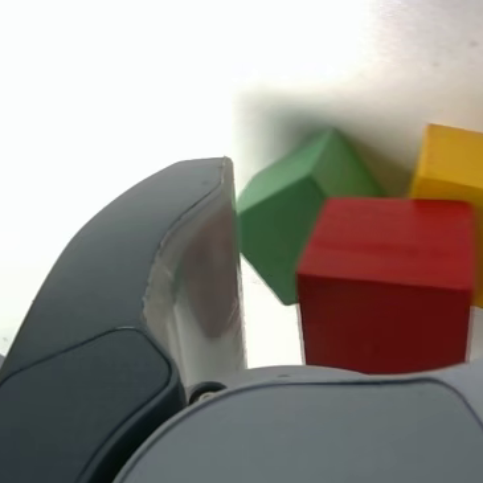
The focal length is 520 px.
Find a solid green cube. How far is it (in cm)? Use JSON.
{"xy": [279, 204], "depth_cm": 16.6}
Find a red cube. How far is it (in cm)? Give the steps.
Position in the image: (385, 273)
Opposite edges: (298, 285), (474, 285)
Apparent size = 474 - 298 = 176 px
Actual size ~ 4.0 cm
Distance from the camera = focal length * actual size / apparent size = 520 * 4.0 / 176 = 11.8 cm
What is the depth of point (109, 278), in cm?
8.3
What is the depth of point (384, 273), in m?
0.123
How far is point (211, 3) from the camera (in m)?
0.181
